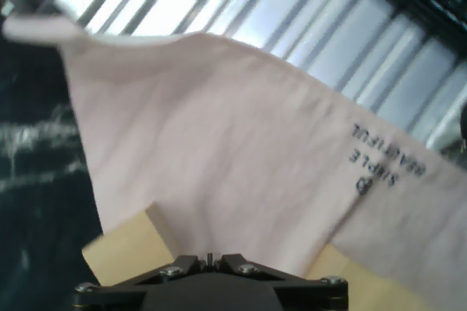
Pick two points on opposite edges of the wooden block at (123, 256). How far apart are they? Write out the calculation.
Real span ≈ 7.1 cm
Edge pixels: (95, 274), (168, 229)
Span in the image = √((168 − 95)² + (274 − 229)²) = 86 px
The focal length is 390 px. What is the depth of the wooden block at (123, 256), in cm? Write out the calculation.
Distance from the camera = focal length × real span ÷ span in the image = 390 × 7.1 ÷ 86 = 32.2 cm
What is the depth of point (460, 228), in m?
0.38
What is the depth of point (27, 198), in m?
0.38
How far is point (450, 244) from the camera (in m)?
0.38
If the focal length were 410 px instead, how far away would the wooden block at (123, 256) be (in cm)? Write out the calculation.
Distance from the camera = focal length × real span ÷ span in the image = 410 × 7.1 ÷ 86 = 33.8 cm
